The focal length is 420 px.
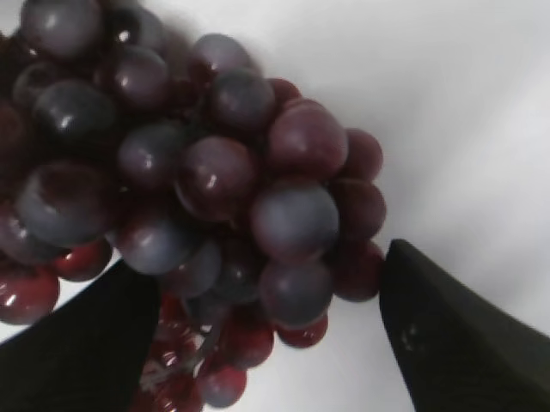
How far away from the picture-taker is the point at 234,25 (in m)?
0.139

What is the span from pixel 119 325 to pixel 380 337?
114 mm

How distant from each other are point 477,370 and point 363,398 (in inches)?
4.92

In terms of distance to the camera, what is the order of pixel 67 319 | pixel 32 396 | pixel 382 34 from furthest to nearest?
1. pixel 382 34
2. pixel 67 319
3. pixel 32 396

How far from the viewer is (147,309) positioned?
0.109 metres

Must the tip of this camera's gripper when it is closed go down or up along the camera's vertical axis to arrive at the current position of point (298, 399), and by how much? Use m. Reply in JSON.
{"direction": "down", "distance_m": 0.064}

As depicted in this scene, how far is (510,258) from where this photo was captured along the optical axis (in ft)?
0.522

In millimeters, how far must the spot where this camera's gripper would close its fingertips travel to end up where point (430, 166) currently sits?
71

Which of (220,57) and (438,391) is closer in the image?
(438,391)

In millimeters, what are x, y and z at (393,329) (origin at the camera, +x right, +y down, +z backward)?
(31, 37, -112)

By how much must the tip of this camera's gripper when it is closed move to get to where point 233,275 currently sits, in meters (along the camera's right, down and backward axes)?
(-0.010, -0.005, 0.018)

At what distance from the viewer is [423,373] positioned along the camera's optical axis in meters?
0.095

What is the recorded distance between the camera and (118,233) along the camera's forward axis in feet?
0.306

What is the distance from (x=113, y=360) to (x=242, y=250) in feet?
0.121

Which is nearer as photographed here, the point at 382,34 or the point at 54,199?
the point at 54,199

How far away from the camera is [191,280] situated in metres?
0.099

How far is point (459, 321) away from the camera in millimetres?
80

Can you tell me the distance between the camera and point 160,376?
0.126 meters

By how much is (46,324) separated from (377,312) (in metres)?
0.124

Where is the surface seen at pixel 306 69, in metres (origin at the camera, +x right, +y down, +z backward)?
(0.010, -0.041, -0.142)

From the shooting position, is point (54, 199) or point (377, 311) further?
point (377, 311)

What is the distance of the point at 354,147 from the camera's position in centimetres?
11.6

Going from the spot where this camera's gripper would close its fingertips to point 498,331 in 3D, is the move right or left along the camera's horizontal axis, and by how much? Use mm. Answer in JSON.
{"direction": "right", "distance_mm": 41}

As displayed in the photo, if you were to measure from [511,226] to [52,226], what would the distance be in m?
0.149

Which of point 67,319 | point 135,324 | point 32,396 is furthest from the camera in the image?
point 135,324

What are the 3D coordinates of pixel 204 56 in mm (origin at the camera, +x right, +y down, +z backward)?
(-20, -37, -117)

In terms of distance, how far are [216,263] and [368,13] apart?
9.4 cm
